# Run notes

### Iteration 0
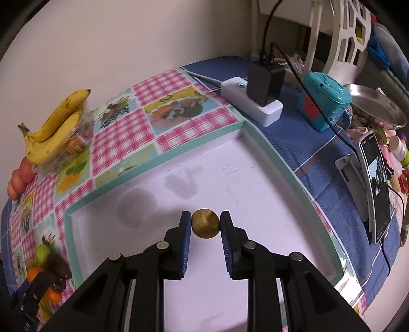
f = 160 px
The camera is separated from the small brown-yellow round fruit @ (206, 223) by 11.0 centimeters.
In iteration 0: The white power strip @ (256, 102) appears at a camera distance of 21.8 centimeters.

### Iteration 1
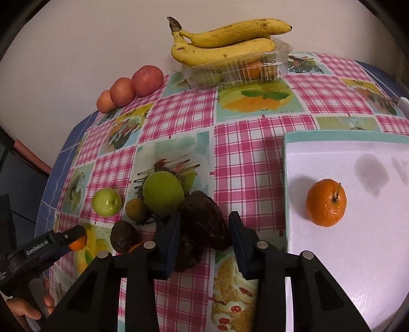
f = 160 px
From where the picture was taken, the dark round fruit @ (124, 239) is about 13.2 centimeters away.
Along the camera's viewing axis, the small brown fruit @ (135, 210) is 15.2 centimeters out.
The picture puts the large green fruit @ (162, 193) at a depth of 13.2 centimeters.
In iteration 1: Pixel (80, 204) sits 22.8 centimeters from the camera.
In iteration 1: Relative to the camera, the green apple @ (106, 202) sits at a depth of 16.0 centimeters.
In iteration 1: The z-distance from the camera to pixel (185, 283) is 11.9 centimeters.
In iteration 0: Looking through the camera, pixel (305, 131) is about 21.4 centimeters away.
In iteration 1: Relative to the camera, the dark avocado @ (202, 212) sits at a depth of 11.6 centimeters.
